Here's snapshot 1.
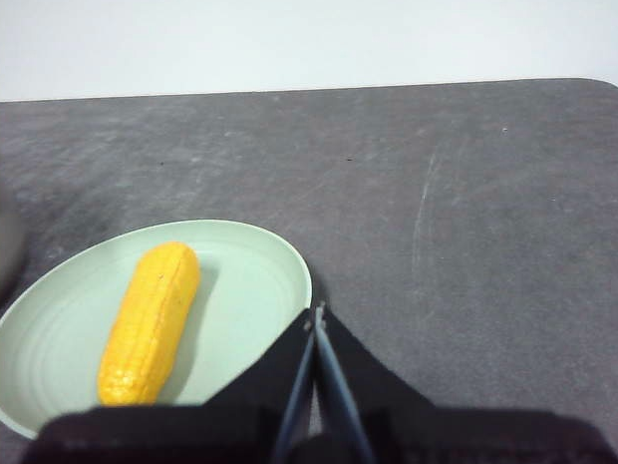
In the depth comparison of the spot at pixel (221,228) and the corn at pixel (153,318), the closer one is the corn at pixel (153,318).
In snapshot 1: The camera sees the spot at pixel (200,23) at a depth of 72.8 cm.
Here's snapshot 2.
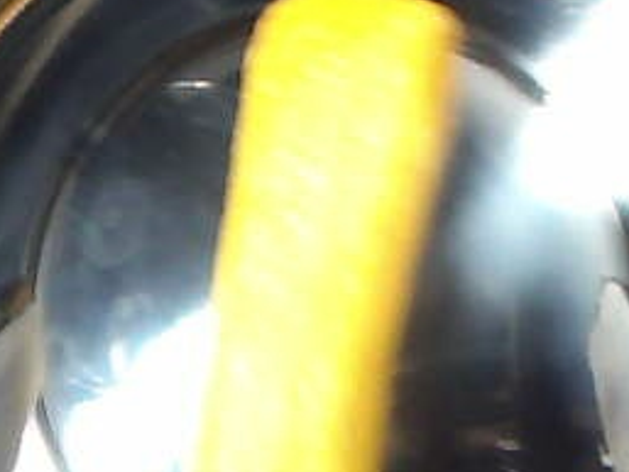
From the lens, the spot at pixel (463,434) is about 23.2 cm away.
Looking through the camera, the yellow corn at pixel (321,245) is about 19.8 cm away.
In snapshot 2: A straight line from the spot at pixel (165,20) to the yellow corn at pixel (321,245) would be 7.8 cm long.
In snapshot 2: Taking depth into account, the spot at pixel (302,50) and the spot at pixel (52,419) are 10.2 cm apart.
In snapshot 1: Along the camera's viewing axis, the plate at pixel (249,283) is 33.3 cm out.
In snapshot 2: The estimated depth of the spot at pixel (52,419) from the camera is 24.5 cm.
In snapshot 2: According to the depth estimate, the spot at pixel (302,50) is 19.9 cm from the camera.
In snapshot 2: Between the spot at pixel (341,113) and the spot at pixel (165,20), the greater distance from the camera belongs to the spot at pixel (165,20).
